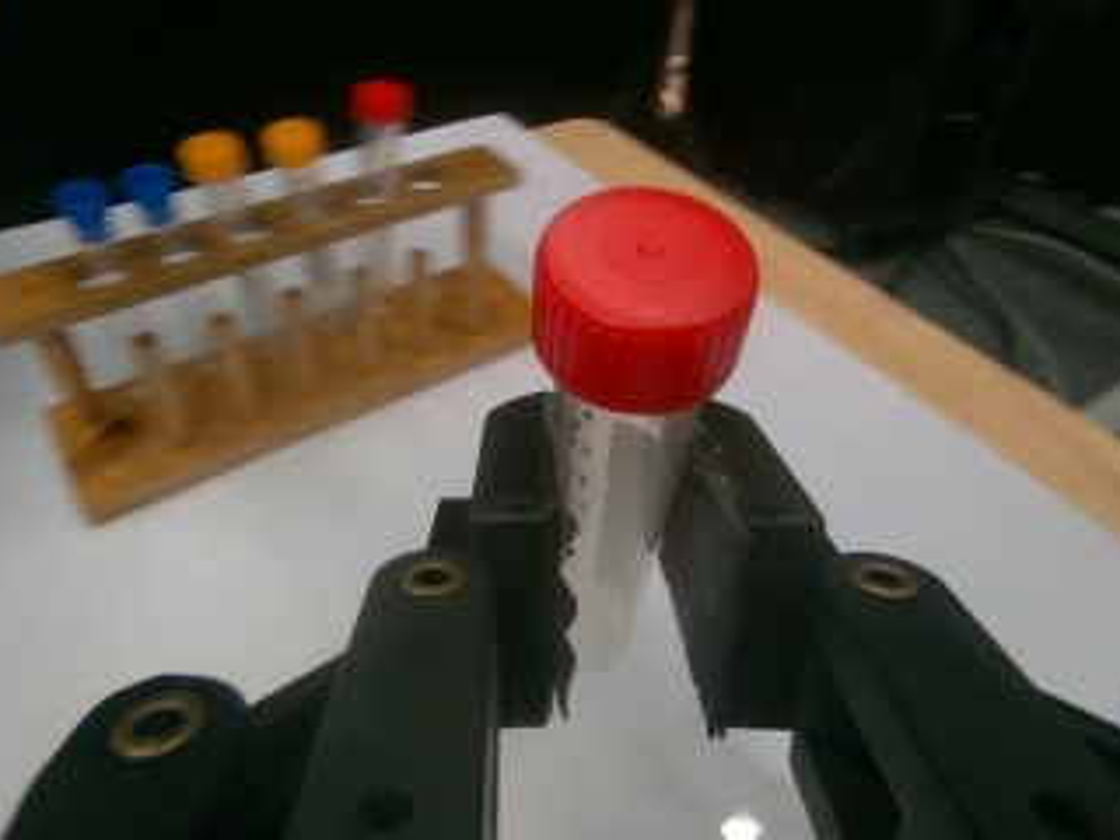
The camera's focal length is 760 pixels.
Input: If the orange cap at <211, 152> stays put and the red cap at <645, 260> is nudged sideways toward it, is the red cap at <645, 260> nudged left or right?
Output: Left.
Input: In a horizontally flipped copy of this image, which side of the red cap at <645, 260> would the orange cap at <211, 152> be on, right or left?
Output: Right.
